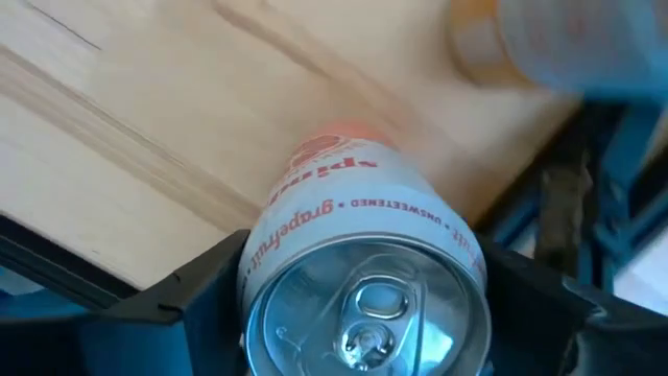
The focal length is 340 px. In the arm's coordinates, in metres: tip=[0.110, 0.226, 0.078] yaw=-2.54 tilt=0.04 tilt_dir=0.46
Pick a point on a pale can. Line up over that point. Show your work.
Pale can: at (365, 282)
Going straight down, the gripper lands at: (366, 246)
Offset right in the picture ≈ -0.002 m
Offset up in the picture ≈ 0.008 m (measured in the arm's xy plane; from this camera angle, the point appears below the landing spot)
Picture right, in the arm's axes = (cos(yaw), sin(yaw)) = (cos(-2.54), sin(-2.54)) = (-0.824, -0.566)
Picture up, in the arm's axes = (-sin(yaw), cos(yaw)) = (0.566, -0.824)
Move = offset right · picture right + offset up · picture up = -0.002 · (-0.824, -0.566) + 0.008 · (0.566, -0.824) = (0.006, -0.005) m
Goal = tip + move = (0.110, 0.226) + (0.006, -0.005) = (0.116, 0.221) m
Distance to move = √(0.006² + (-0.005)²) = 0.008 m
Lined up already (within 0.02 m)? 0.008 < 0.02, so yes
